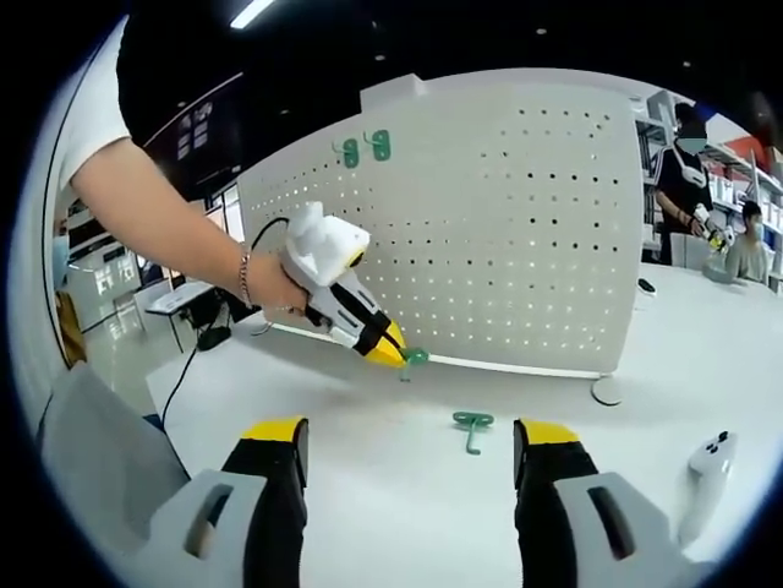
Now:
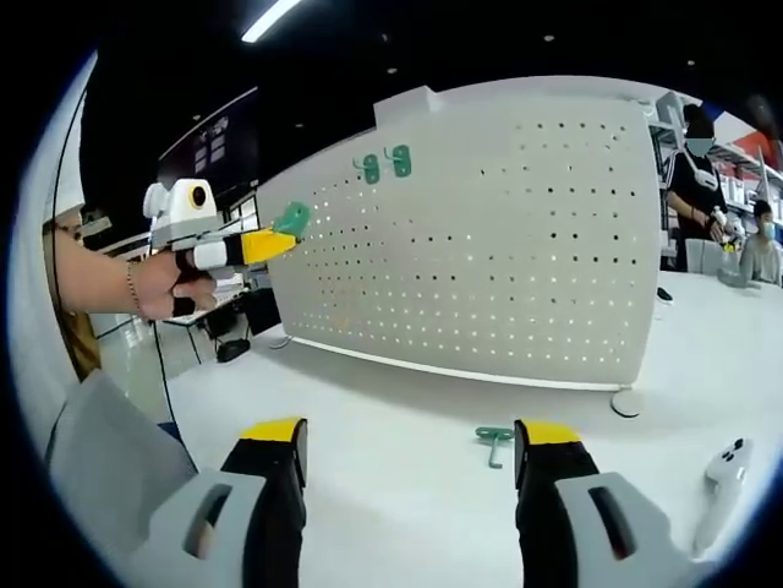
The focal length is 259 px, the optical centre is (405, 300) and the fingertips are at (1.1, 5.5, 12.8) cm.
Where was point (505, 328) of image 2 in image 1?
[483, 313]
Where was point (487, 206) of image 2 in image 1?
[466, 190]
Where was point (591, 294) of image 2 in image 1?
[571, 280]
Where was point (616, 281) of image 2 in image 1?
[596, 268]
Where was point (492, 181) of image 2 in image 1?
[472, 166]
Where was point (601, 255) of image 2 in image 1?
[581, 241]
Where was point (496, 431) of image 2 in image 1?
[473, 416]
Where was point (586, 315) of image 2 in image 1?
[566, 301]
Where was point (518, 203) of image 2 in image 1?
[498, 188]
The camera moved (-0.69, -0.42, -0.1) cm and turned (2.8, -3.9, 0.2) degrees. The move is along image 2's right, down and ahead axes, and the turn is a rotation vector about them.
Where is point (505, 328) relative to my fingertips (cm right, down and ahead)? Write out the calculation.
Match in image 1: (483, 313)
Lens distortion: small
Corrected for the turn = (483, 313) rotated by (-2.8, 3.9, -0.2) degrees = (503, 326)
Disparity in x = 503 − 505 = -2 px, too small to triangulate
Estimated depth ≈ 31.8 cm
Right of the camera ≈ 13.1 cm
Down from the camera ≈ 3.7 cm
From the fingertips = (right, down, depth) − fingertips = (13.1, 3.7, 31.8) − (1.1, 5.5, 12.8) = (12.0, -1.8, 19.0) cm
Between the fingers? no
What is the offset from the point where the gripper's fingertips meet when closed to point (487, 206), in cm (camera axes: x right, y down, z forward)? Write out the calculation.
Match in image 1: (466, 190)
Lens distortion: small
Corrected for the turn = (466, 190) rotated by (-2.8, 3.9, -0.2) degrees = (483, 203)
Disparity in x = 483 − 487 = -4 px, too small to triangulate
Estimated depth ≈ 27.9 cm
Right of the camera ≈ 9.6 cm
Down from the camera ≈ -11.1 cm
From the fingertips = (right, down, depth) − fingertips = (9.6, -11.1, 27.9) − (1.1, 5.5, 12.8) = (8.5, -16.6, 15.1) cm
Between the fingers? no
